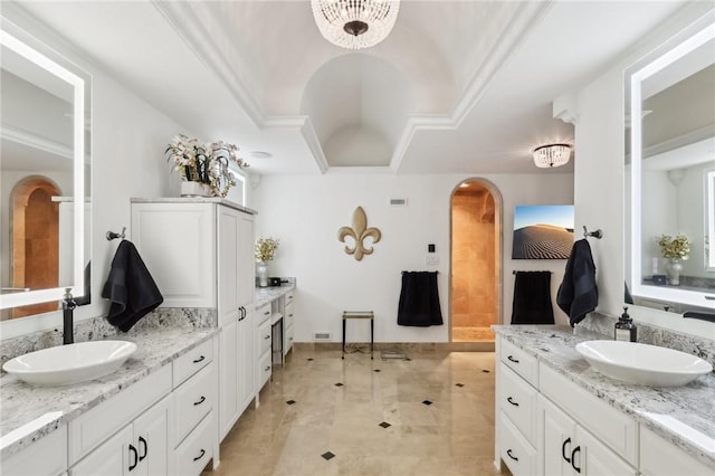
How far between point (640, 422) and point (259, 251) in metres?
3.94

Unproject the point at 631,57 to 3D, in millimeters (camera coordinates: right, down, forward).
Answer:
(1380, -908, 1729)

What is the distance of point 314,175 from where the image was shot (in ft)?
15.2

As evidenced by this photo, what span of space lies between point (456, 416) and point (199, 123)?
3.18 metres

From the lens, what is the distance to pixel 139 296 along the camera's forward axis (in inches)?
77.7

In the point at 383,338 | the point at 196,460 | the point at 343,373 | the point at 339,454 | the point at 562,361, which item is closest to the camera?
the point at 562,361

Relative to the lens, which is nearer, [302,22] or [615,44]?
[615,44]

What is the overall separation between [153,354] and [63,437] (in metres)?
0.59

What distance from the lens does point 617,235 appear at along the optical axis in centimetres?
186

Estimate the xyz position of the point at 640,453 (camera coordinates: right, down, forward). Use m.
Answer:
(0.90, 0.68, 1.09)

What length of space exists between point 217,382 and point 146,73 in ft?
6.39

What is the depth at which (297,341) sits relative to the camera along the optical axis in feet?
15.1

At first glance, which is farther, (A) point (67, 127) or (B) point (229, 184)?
(B) point (229, 184)

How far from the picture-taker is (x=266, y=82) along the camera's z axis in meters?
2.76

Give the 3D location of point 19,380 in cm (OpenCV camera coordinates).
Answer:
(-131, 55, 133)

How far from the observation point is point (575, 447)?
1393 mm

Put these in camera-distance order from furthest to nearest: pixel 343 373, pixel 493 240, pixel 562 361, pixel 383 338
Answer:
pixel 493 240 → pixel 383 338 → pixel 343 373 → pixel 562 361

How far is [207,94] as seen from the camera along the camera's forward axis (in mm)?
2221

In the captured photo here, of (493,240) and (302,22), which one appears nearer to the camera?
(302,22)

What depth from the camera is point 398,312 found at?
454cm

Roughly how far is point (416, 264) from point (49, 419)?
397 cm

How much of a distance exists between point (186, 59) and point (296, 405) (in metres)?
2.73

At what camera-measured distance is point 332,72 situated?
124 inches
